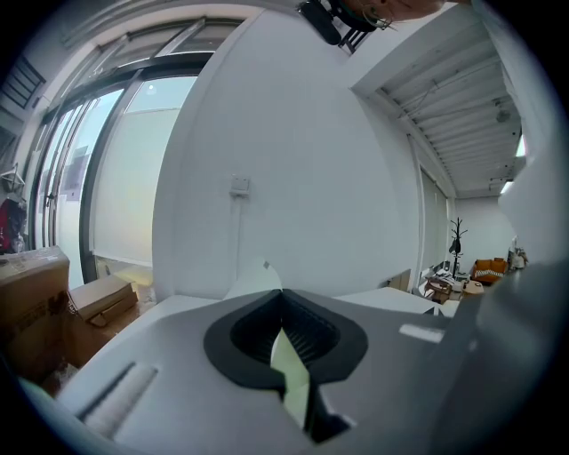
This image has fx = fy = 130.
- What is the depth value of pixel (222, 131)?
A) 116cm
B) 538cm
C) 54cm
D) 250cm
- C)
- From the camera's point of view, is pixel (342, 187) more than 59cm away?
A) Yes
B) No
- A)
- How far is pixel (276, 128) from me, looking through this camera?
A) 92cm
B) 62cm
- B)
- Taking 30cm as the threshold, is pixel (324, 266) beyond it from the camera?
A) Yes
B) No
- A)
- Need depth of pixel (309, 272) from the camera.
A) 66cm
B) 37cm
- A)
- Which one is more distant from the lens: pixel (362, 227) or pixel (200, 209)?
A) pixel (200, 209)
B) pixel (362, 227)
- B)
